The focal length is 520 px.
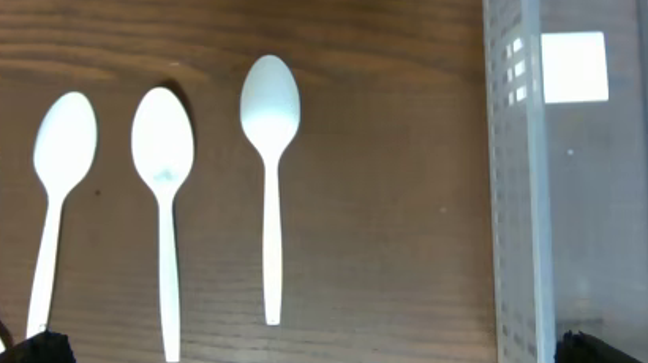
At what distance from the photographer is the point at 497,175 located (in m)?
0.317

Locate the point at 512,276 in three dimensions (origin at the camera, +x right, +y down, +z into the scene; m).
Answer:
(0.105, 0.053, 0.288)

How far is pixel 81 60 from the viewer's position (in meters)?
0.320

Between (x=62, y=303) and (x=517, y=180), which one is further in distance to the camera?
(x=62, y=303)

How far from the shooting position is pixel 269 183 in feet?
1.058

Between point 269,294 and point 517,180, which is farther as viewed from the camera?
point 269,294

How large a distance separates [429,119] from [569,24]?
0.111 m

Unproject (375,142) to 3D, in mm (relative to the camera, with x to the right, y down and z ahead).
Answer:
(32, -25, 328)

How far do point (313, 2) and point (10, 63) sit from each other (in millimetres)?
197

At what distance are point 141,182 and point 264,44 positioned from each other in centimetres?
11.7

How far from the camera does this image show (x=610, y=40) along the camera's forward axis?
33.6cm

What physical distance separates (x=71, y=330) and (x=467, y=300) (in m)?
0.247

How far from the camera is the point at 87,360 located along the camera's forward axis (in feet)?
1.023

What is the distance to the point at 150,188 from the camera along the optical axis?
12.54 inches

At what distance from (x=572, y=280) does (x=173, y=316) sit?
0.252 metres

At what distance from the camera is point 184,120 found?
0.317m

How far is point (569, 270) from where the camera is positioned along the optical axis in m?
0.329

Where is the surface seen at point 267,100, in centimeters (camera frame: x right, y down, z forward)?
(-3.5, -5.1, 32.1)

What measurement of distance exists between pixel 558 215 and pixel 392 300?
11.9 centimetres

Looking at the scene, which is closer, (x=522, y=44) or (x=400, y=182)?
(x=522, y=44)

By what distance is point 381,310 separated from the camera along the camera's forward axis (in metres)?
0.323
